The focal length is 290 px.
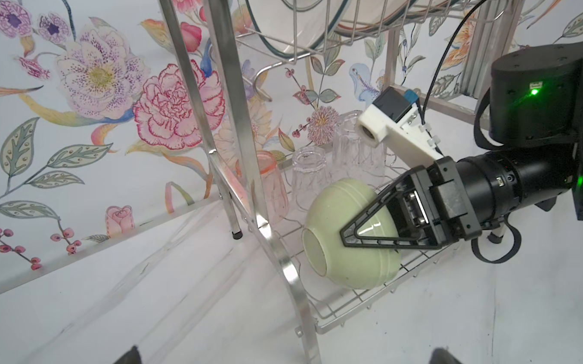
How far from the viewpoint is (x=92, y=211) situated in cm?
49.1

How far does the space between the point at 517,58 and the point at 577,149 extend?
8.3 centimetres

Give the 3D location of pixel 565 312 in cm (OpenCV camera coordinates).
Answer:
(31.0, 13.9, 32.6)

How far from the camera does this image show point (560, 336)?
1.010 ft

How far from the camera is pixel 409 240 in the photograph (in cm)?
24.9

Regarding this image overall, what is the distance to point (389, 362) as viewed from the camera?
302 mm

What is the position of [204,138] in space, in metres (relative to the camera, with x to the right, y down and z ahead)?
(-0.109, -0.050, 0.366)

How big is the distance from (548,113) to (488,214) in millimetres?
83

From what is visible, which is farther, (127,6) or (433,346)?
(127,6)

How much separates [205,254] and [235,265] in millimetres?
55

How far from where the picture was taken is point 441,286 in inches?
14.45

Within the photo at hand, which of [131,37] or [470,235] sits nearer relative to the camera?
[470,235]

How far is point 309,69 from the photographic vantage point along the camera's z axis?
0.605m

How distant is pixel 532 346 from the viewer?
302 mm

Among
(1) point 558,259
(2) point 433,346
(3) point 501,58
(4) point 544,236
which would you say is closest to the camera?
(3) point 501,58

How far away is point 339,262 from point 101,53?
16.56 inches

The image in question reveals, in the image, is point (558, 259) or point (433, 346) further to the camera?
point (558, 259)

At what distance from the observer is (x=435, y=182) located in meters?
0.250

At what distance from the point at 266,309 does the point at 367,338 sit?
127 millimetres

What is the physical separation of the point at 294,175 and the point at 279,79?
0.259 metres

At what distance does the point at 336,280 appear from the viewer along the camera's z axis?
28.4cm

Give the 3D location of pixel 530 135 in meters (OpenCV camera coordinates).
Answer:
(0.193, -0.034, 0.241)

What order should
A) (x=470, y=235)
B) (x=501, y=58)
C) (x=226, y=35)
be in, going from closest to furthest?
(x=226, y=35) → (x=470, y=235) → (x=501, y=58)
